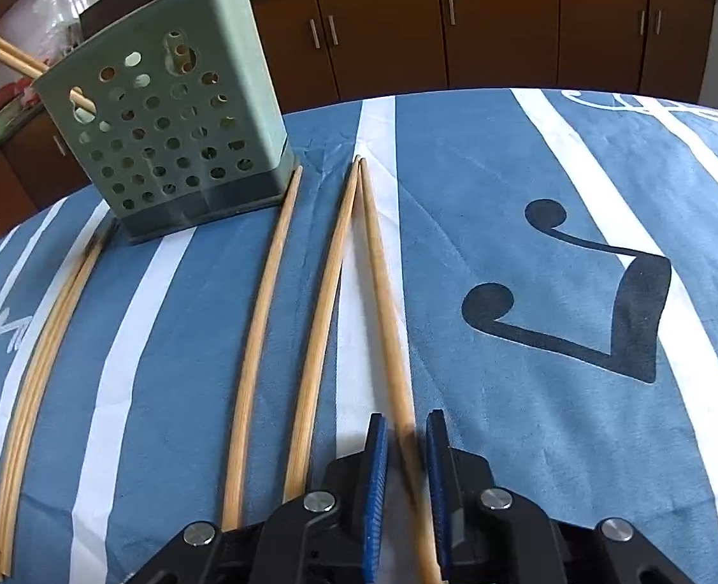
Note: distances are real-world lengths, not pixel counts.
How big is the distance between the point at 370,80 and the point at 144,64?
1.23 m

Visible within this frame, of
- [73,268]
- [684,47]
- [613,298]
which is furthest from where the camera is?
[684,47]

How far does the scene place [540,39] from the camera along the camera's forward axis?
1059 mm

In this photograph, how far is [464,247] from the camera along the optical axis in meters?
0.18

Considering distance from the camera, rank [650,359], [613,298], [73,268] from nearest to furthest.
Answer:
[650,359], [613,298], [73,268]

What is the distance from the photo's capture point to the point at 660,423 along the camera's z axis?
104 mm

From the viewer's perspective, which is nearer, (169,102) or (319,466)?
(319,466)

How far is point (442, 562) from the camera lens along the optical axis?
6.1 centimetres

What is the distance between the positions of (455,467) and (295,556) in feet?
0.15

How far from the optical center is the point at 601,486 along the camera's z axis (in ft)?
0.32

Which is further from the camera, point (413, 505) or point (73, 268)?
point (73, 268)

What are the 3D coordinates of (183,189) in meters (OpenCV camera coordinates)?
(-0.111, -0.065, 0.224)

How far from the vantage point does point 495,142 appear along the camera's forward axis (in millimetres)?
241

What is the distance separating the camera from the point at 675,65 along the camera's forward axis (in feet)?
3.30

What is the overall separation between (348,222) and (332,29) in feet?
3.92

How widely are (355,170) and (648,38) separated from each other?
1579 millimetres

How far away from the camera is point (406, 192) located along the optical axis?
8.52 inches

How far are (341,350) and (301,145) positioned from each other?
188 millimetres

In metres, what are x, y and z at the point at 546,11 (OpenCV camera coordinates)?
(0.587, -0.979, 0.970)

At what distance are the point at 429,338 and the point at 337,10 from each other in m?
1.27

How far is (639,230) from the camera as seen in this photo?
166 millimetres

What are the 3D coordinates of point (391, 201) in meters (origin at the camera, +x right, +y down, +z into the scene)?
(0.017, -0.050, 0.214)

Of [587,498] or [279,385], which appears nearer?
[587,498]
